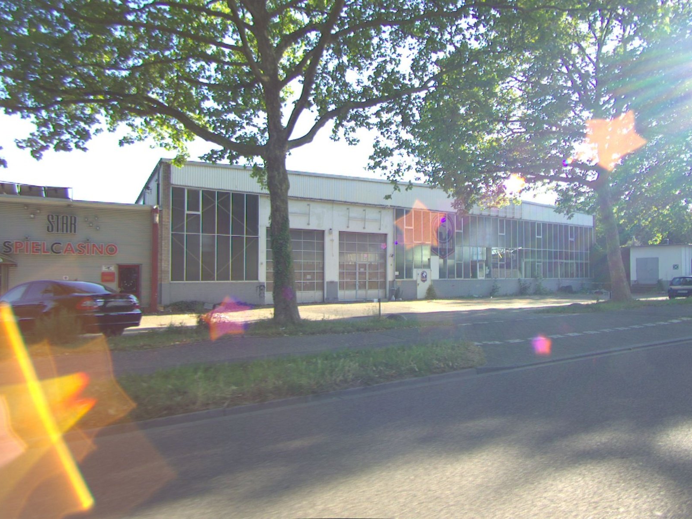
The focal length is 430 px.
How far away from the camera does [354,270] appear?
28951mm

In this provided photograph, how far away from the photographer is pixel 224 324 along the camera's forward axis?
33.5 feet

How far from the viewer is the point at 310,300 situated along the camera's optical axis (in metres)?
26.5

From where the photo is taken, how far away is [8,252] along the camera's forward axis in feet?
62.4

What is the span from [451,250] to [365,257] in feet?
25.4

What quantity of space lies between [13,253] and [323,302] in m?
15.3

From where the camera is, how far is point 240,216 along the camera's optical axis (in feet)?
80.7

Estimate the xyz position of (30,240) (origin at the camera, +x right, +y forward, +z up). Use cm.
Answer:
(-1438, 1938, 85)

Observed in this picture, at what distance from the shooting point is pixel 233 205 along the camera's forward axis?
27.9 meters

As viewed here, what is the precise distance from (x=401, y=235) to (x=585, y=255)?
23388 mm

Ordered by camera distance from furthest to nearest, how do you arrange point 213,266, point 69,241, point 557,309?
point 213,266 → point 69,241 → point 557,309

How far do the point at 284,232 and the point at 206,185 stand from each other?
15030mm

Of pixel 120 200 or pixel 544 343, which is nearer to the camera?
pixel 544 343

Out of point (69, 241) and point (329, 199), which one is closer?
point (69, 241)

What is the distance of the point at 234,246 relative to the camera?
24332 millimetres

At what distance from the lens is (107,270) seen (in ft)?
69.0

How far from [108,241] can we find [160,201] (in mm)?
3163

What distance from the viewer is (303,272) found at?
27.0 meters

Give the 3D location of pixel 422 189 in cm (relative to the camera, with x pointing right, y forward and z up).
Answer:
(570, 3170, 498)

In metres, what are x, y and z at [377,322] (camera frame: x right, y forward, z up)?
(0.78, 10.64, -1.51)

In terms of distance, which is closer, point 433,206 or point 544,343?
point 544,343

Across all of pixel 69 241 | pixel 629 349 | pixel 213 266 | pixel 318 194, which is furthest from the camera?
pixel 318 194

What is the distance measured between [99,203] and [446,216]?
922 inches
